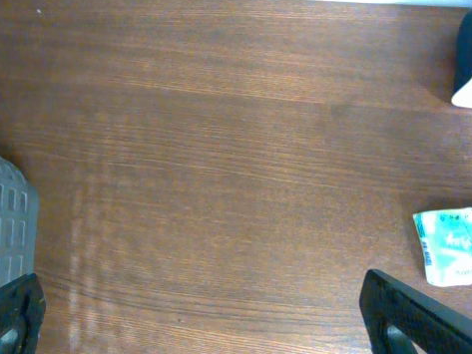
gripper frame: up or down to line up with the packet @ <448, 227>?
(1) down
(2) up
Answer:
(1) down
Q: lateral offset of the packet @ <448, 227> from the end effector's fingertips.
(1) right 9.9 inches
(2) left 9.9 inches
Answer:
(1) right 9.9 inches
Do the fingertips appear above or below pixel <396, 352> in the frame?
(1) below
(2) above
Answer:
(2) above
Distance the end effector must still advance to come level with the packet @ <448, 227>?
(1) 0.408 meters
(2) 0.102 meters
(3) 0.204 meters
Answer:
(3) 0.204 meters
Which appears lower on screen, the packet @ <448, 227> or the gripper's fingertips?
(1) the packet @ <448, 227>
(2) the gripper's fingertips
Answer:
(2) the gripper's fingertips
